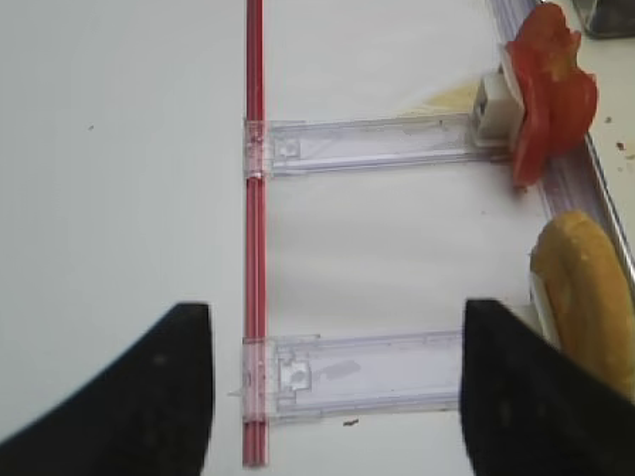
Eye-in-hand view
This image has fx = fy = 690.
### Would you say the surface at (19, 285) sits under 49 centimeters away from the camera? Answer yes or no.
yes

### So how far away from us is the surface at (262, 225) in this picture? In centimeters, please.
about 38.1 centimeters

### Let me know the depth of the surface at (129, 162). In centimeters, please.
about 40.8 centimeters

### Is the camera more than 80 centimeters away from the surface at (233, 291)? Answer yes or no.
no

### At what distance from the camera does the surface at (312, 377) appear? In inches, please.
about 13.3 inches

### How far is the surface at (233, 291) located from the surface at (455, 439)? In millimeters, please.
about 131 millimeters

